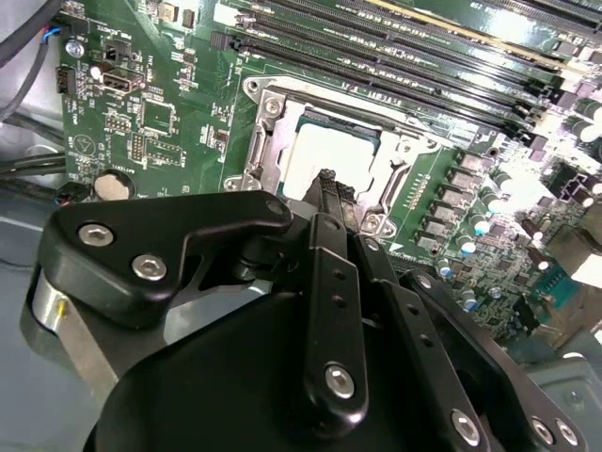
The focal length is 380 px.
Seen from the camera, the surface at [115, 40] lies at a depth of 17.5 cm.
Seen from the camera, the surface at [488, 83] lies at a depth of 17.0 cm.
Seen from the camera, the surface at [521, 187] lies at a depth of 19.8 cm.
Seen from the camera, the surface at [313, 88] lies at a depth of 17.9 cm.
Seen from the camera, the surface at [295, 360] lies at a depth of 6.8 cm.
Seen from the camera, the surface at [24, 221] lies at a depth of 23.2 cm.
